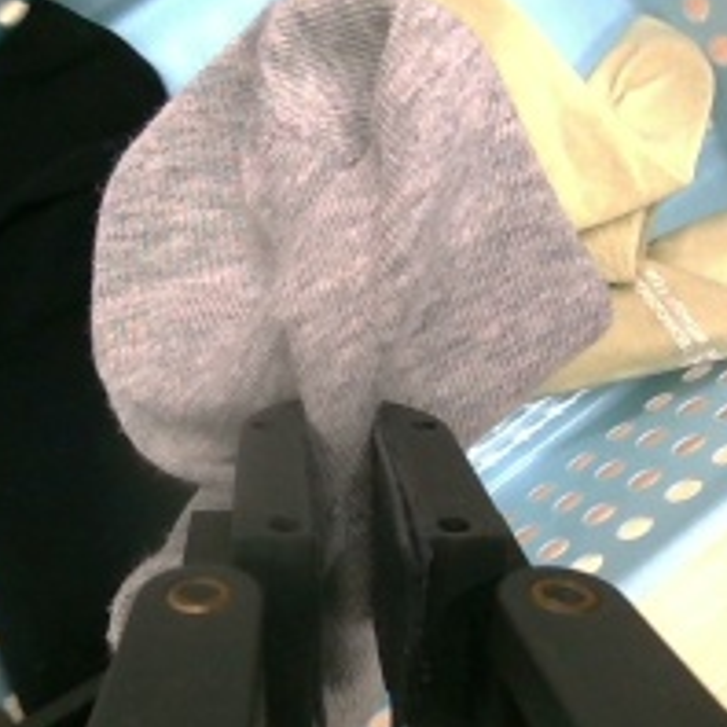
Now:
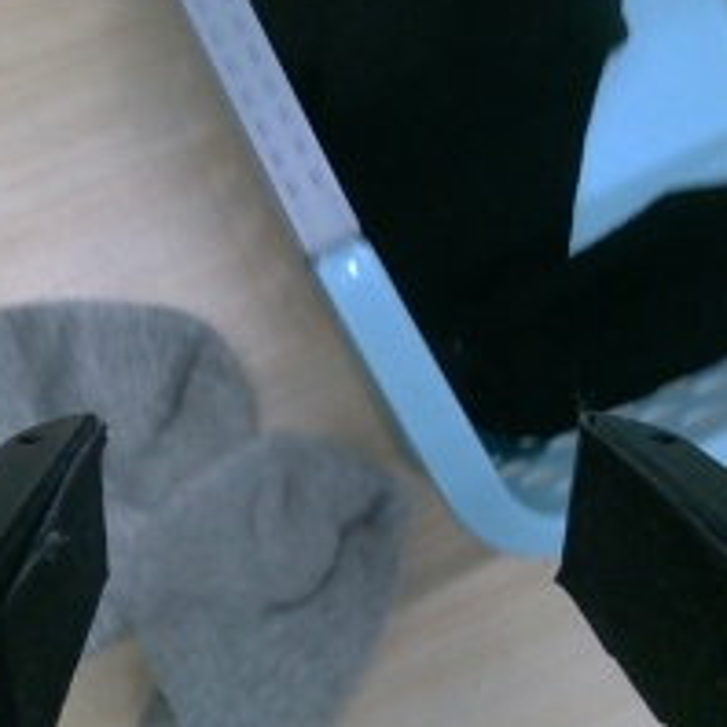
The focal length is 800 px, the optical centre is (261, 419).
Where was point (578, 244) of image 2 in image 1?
hidden
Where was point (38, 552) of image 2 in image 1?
on the gripper
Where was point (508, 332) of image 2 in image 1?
hidden
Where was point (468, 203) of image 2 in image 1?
[130, 521]
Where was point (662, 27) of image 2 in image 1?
hidden
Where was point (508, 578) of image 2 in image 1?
out of view
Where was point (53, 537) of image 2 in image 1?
on the gripper
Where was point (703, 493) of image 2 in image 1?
on the gripper
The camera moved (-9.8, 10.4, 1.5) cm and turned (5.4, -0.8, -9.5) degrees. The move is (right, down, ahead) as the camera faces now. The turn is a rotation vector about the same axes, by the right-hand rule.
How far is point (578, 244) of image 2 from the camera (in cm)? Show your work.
In image 1: hidden, so can't triangulate
Depth ≈ 22.5 cm
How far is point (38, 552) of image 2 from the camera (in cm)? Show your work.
In image 1: it moves with the camera, so can't triangulate
Depth ≈ 7.8 cm
